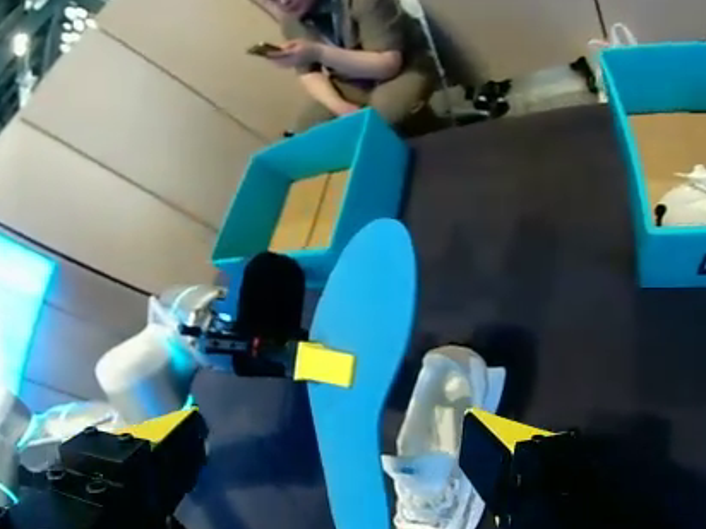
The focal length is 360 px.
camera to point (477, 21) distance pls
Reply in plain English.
It's 1.3 meters away.
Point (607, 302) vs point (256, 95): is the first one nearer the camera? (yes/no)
yes
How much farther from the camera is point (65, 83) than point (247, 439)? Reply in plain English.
It's 0.8 meters farther away.
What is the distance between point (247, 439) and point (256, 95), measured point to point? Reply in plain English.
Roughly 2.5 meters in a straight line.
